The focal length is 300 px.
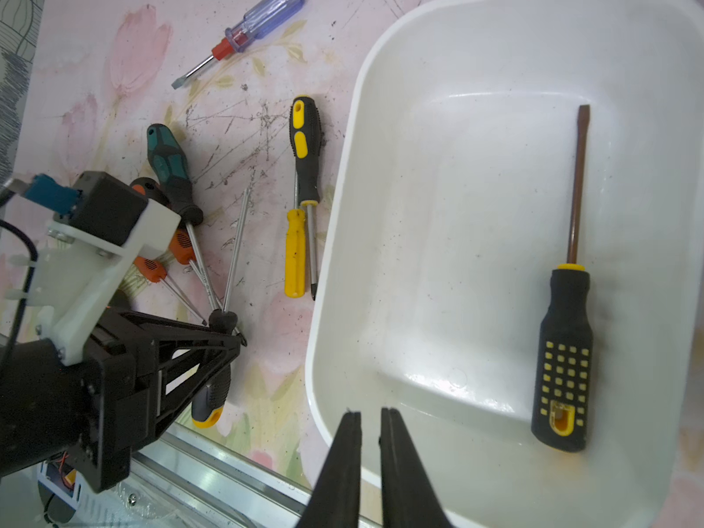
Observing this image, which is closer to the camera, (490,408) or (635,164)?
(635,164)

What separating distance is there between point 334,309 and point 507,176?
144mm

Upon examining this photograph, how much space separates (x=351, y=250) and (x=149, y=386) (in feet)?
0.441

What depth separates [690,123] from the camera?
0.387ft

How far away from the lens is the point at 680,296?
0.362ft

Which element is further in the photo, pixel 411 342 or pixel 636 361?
pixel 411 342

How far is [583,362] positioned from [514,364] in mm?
40

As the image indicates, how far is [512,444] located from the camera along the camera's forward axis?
0.176 m

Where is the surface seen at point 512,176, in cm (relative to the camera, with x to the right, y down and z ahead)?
(11.0, -5.6, 19.5)

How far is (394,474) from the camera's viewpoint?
68 millimetres

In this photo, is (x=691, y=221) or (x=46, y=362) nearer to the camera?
(x=691, y=221)

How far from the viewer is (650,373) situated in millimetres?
121

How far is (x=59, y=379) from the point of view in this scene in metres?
0.159

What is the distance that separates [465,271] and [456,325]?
0.036 meters

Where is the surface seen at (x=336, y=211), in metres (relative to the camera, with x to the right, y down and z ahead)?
(-0.008, -0.029, 0.173)

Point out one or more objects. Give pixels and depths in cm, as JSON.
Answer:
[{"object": "box", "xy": [460, 264], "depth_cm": 20.5}, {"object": "black-and-yellow screwdriver", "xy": [306, 155], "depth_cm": 24.3}, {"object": "yellow screwdriver", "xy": [295, 256], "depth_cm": 24.4}, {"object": "orange screwdriver", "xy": [150, 269], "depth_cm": 31.3}, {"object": "green screwdriver", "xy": [167, 163], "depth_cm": 29.7}]

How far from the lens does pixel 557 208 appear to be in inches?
7.20

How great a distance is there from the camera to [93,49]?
0.415m
